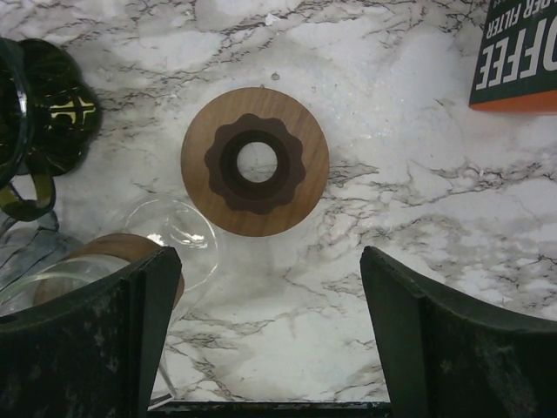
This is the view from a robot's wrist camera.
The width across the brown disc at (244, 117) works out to 9.9 centimetres.
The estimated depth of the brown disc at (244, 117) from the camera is 22.1 centimetres.
